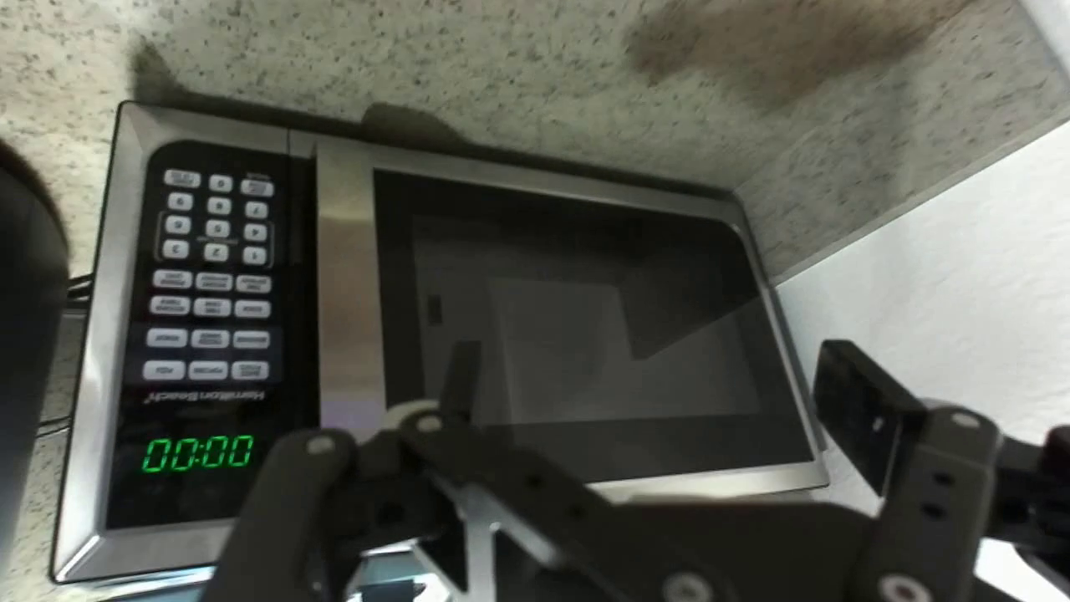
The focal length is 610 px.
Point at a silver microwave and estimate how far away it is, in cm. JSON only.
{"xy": [313, 256], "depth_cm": 33.3}
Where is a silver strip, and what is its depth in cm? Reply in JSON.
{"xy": [94, 554], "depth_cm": 26.1}
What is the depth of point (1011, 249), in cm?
39.3
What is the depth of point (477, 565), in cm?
9.8
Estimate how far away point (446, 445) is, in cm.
10.8
